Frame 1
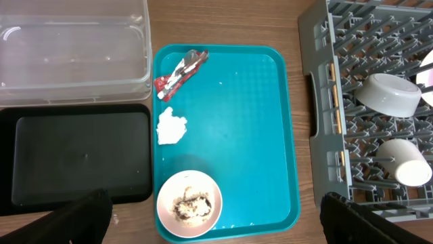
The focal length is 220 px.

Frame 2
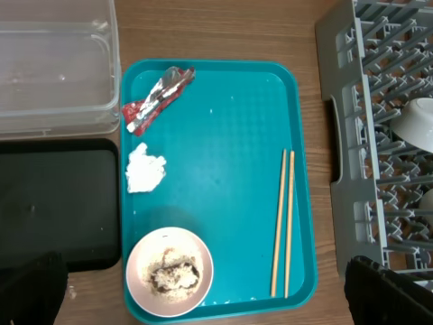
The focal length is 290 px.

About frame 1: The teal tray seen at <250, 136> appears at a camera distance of 19 in.
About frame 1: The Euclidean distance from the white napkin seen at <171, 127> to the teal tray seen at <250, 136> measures 7 in.
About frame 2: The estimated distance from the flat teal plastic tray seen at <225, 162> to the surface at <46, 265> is 16 in.
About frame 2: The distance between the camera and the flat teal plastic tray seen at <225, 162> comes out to 19 in.
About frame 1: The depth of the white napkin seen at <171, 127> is 17 in.
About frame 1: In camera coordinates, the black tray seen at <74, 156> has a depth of 17 in.
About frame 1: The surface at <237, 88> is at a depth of 20 in.
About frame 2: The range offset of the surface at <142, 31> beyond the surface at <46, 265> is 17 in.
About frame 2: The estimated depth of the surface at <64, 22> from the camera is 18 in.
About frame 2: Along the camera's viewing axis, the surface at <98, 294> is 17 in out.
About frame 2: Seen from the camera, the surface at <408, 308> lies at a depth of 3 in.
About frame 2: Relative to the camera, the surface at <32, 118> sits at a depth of 15 in.
